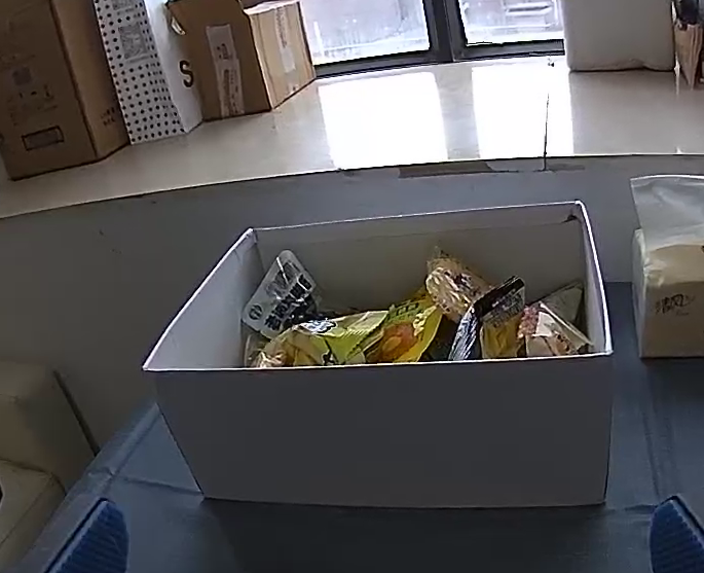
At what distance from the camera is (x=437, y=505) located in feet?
1.29

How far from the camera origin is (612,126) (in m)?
0.61

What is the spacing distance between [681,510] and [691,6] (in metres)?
0.83

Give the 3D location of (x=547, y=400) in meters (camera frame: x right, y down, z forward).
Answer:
(0.107, 0.062, 0.331)

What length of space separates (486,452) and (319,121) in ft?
1.93

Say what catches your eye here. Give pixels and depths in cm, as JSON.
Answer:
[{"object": "snack box", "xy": [394, 419], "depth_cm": 36.1}]

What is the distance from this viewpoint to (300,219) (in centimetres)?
66.8

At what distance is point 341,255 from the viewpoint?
0.55 m

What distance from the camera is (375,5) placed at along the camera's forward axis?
108.8 cm

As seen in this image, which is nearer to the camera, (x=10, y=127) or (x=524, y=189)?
(x=524, y=189)

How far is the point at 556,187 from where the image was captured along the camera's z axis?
0.57 meters

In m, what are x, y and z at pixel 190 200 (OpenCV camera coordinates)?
(-0.183, -0.098, 0.697)

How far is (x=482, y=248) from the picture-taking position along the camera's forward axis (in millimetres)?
514

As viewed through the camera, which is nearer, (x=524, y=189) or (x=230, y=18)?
(x=524, y=189)

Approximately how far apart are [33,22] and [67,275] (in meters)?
0.41

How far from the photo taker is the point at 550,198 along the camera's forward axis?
0.57m

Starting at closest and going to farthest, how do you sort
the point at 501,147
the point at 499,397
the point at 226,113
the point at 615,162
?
the point at 499,397
the point at 615,162
the point at 501,147
the point at 226,113

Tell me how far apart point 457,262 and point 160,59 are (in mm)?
648
